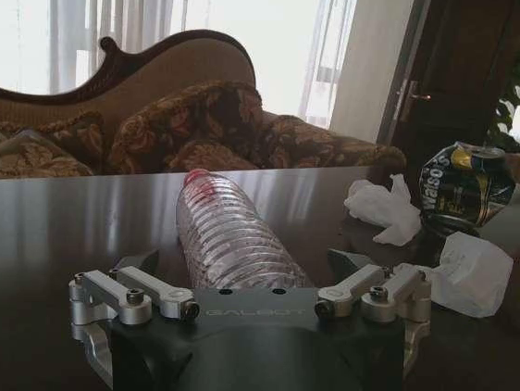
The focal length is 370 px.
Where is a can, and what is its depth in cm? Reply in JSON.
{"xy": [467, 185], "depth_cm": 44.9}
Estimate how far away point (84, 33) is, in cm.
200.2
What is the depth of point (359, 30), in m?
2.34
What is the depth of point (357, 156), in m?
1.33
